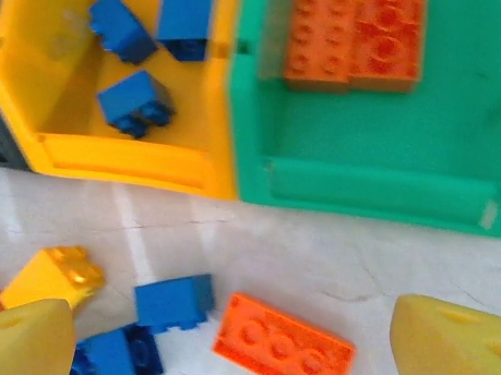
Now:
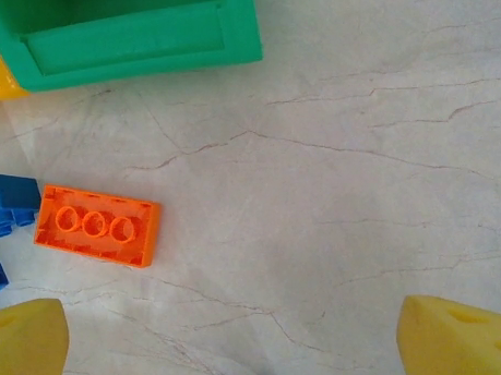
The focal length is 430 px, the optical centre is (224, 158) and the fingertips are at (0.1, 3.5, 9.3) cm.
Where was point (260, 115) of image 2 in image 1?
[479, 278]
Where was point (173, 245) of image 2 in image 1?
out of view
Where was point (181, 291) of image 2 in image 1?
out of view
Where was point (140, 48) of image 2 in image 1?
[381, 199]
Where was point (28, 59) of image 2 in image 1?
[264, 181]
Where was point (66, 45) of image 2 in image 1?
[309, 179]
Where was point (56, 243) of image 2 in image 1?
[234, 355]
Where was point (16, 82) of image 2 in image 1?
[238, 195]
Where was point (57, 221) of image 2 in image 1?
[239, 333]
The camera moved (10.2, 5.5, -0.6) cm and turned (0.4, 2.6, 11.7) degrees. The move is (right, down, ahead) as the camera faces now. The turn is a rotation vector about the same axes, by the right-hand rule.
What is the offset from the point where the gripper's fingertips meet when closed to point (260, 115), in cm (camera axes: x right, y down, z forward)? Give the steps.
In image 1: (479, 278)
Lens distortion: small
Without the rotation = (479, 278) rotated by (-0.4, -2.6, -11.7) degrees = (472, 227)
Parallax in x = 472 - 260 = 212 px
Pixels from centre = 472 - 224 = 248 px
Depth = (focal length * move right - pixels from centre * move ahead) / parallax = (430 * 10.2 - 248 * (-0.6)) / 212 = (4386 - (-148.8)) / 212 = 4534.8 / 212 = 21.4 cm
Right of the camera = (x - centre x) * depth / focal length = (260 - 224) * 21.4 / 430 = 1.8 cm
Down from the camera = (y - centre y) * depth / focal length = (115 - 158) * 21.4 / 430 = -2.1 cm
From the fingertips = (right, down, depth) - fingertips = (1.8, -2.1, 21.4) - (0.1, 3.5, 9.3) = (1.7, -5.6, 12.1) cm
Between the fingers? no
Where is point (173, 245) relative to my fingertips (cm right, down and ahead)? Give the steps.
In image 1: out of view, so can't triangulate
Depth: about 21.4 cm
Right of the camera = (x - centre x) * depth / focal length = (173 - 224) * 21.4 / 430 = -2.5 cm
Down from the camera = (y - centre y) * depth / focal length = (245 - 158) * 21.4 / 430 = 4.3 cm
From the fingertips = (right, down, depth) - fingertips = (-2.5, 4.3, 21.4) - (0.1, 3.5, 9.3) = (-2.6, 0.8, 12.1) cm
Between the fingers? no
